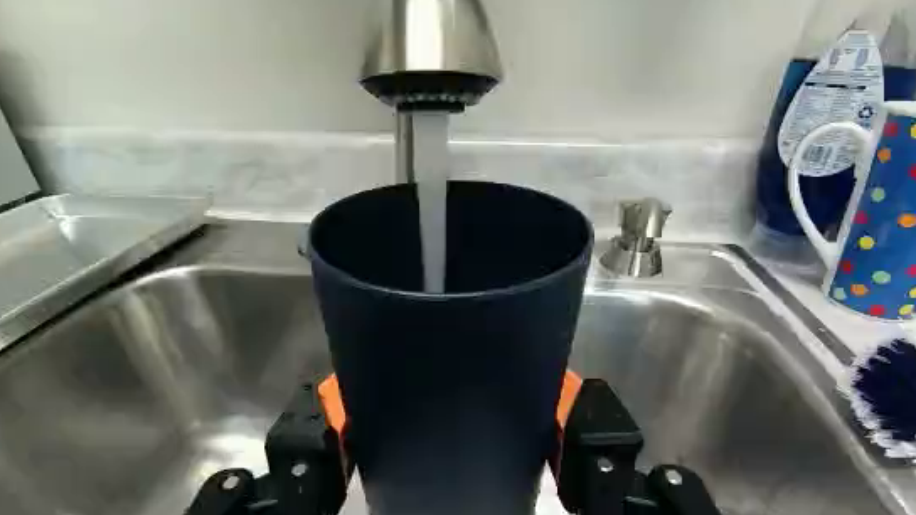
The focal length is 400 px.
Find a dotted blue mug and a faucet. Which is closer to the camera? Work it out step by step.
Dotted blue mug: pixel (906, 228), depth ≈ 25.9 cm
Faucet: pixel (430, 59), depth ≈ 12.5 cm
Compare the depths: 12.5 < 25.9
Answer: faucet
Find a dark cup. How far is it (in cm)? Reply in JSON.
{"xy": [453, 374], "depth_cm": 8.7}
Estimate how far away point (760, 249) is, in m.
0.387
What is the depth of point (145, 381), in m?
0.368
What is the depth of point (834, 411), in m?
0.223
